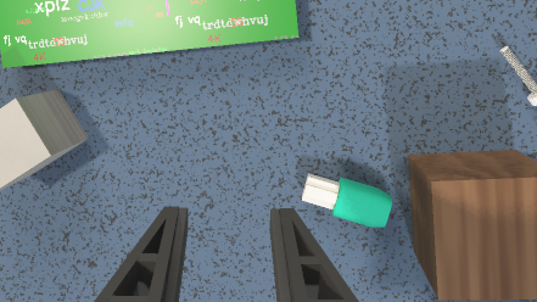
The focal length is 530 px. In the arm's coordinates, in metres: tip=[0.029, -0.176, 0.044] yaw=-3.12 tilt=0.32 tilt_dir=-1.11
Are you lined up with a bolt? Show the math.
Bolt: at (522, 74)
Where the gripper would land: (267, 129)
Offset right in the image ≈ 0.113 m
Offset up in the image ≈ 0.029 m
Image right, in the arm's axes = (cos(yaw), sin(yaw)) = (cos(-3.12), sin(-3.12)) = (-1.000, -0.022)
Image up, in the arm's axes = (-sin(yaw), cos(yaw)) = (0.022, -1.000)
Move = offset right × image right + offset up × image up = 0.113 × (-1.000, -0.022) + 0.029 × (0.022, -1.000) = (-0.112, -0.031) m
Target = tip + move = (0.029, -0.176) + (-0.112, -0.031) = (-0.083, -0.207) m
Distance to move = √((-0.112)² + (-0.031)²) = 0.116 m
Lined up (within 0.02 m)? 0.116 ≥ 0.02, so no
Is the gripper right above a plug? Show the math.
Plug: at (348, 200)
Where the gripper would land: (267, 129)
Offset right in the image ≈ 0.038 m
Offset up in the image ≈ -0.029 m
Image right, in the arm's axes = (cos(yaw), sin(yaw)) = (cos(-3.12), sin(-3.12)) = (-1.000, -0.022)
Image up, in the arm's axes = (-sin(yaw), cos(yaw)) = (0.022, -1.000)
Move = offset right × image right + offset up × image up = 0.038 × (-1.000, -0.022) + (-0.029) × (0.022, -1.000) = (-0.039, 0.028) m
Target = tip + move = (0.029, -0.176) + (-0.039, 0.028) = (-0.010, -0.148) m
Distance to move = √((-0.039)² + 0.028²) = 0.048 m
Lined up (within 0.02 m)? 0.048 ≥ 0.02, so no
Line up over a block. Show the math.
Block: at (476, 223)
Where the gripper would land: (267, 129)
Offset right in the image ≈ 0.083 m
Offset up in the image ≈ -0.025 m
Image right, in the arm's axes = (cos(yaw), sin(yaw)) = (cos(-3.12), sin(-3.12)) = (-1.000, -0.022)
Image up, in the arm's axes = (-sin(yaw), cos(yaw)) = (0.022, -1.000)
Move = offset right × image right + offset up × image up = 0.083 × (-1.000, -0.022) + (-0.025) × (0.022, -1.000) = (-0.084, 0.023) m
Target = tip + move = (0.029, -0.176) + (-0.084, 0.023) = (-0.055, -0.153) m
Distance to move = √((-0.084)² + 0.023²) = 0.087 m
Lined up to begin with (within 0.02 m)? 0.087 ≥ 0.02, so no
